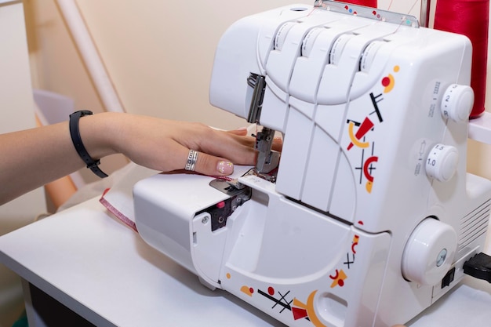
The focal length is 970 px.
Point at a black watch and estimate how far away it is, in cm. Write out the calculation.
Position in the image: (81, 145)
Opposite edges: (73, 113), (100, 177)
Apparent size = √((100 − 73)² + (177 − 113)²) = 69 px
Actual size ≈ 7.0 cm
Depth = focal length × actual size / apparent size = 970 × 7.0 / 69 = 98.4 cm
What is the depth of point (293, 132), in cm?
81.9
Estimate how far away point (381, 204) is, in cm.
77.5
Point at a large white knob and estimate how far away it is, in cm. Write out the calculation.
Position in the image: (429, 252)
Opposite edges: (416, 281), (442, 223)
Apparent size = √((442 − 416)² + (281 − 223)²) = 64 px
Actual size ≈ 5.5 cm
Depth = focal length × actual size / apparent size = 970 × 5.5 / 64 = 83.4 cm
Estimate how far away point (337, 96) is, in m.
0.785
